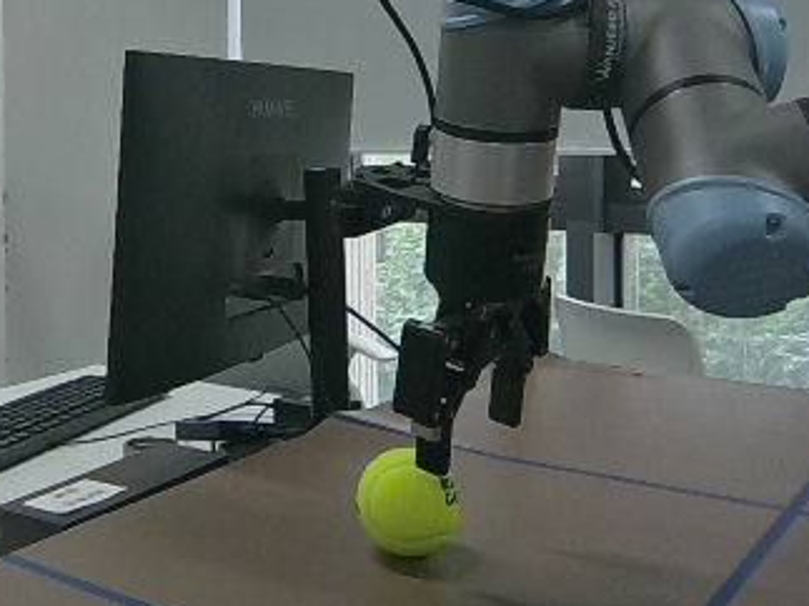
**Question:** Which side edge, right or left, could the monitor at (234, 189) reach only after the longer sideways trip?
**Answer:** right

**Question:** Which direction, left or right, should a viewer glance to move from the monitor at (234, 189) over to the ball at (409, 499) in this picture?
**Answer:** right

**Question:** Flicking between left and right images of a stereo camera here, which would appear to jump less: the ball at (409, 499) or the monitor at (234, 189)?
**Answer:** the monitor

